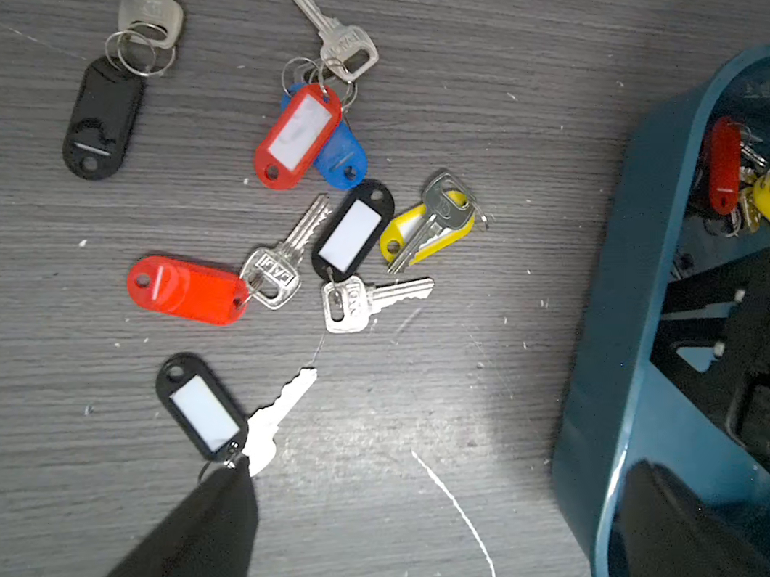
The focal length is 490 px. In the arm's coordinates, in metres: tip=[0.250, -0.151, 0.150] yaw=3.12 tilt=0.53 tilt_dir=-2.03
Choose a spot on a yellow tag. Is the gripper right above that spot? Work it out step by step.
Yellow tag: at (405, 223)
Where the gripper would land: (357, 340)
Error right in the picture ≈ 0.023 m
Error up in the picture ≈ 0.051 m
Picture right, in the arm's axes = (cos(yaw), sin(yaw)) = (cos(3.12), sin(3.12)) = (-1.000, 0.022)
Picture up, in the arm's axes = (-sin(yaw), cos(yaw)) = (-0.022, -1.000)
Move = error right × picture right + error up × picture up = 0.023 × (-1.000, 0.022) + 0.051 × (-0.022, -1.000) = (-0.024, -0.050) m
New position = tip + move = (0.250, -0.151) + (-0.024, -0.050) = (0.226, -0.201) m
Distance to move = √((-0.024)² + (-0.050)²) = 0.055 m
Lined up (within 0.02 m)? 0.055 ≥ 0.02, so no
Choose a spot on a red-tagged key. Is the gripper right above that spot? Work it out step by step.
Red-tagged key: at (303, 130)
Where the gripper would land: (357, 340)
Error right in the picture ≈ -0.024 m
Error up in the picture ≈ 0.089 m
Picture right, in the arm's axes = (cos(yaw), sin(yaw)) = (cos(3.12), sin(3.12)) = (-1.000, 0.022)
Picture up, in the arm's axes = (-sin(yaw), cos(yaw)) = (-0.022, -1.000)
Move = error right × picture right + error up × picture up = -0.024 × (-1.000, 0.022) + 0.089 × (-0.022, -1.000) = (0.022, -0.090) m
New position = tip + move = (0.250, -0.151) + (0.022, -0.090) = (0.272, -0.241) m
Distance to move = √(0.022² + (-0.090)²) = 0.093 m
Lined up (within 0.02 m)? 0.093 ≥ 0.02, so no
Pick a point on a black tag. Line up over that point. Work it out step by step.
Black tag: at (109, 90)
Where the gripper would land: (357, 340)
Error right in the picture ≈ -0.101 m
Error up in the picture ≈ 0.103 m
Picture right, in the arm's axes = (cos(yaw), sin(yaw)) = (cos(3.12), sin(3.12)) = (-1.000, 0.022)
Picture up, in the arm's axes = (-sin(yaw), cos(yaw)) = (-0.022, -1.000)
Move = error right × picture right + error up × picture up = -0.101 × (-1.000, 0.022) + 0.103 × (-0.022, -1.000) = (0.099, -0.105) m
New position = tip + move = (0.250, -0.151) + (0.099, -0.105) = (0.349, -0.256) m
Distance to move = √(0.099² + (-0.105)²) = 0.144 m
Lined up already (within 0.02 m)? 0.144 ≥ 0.02, so no
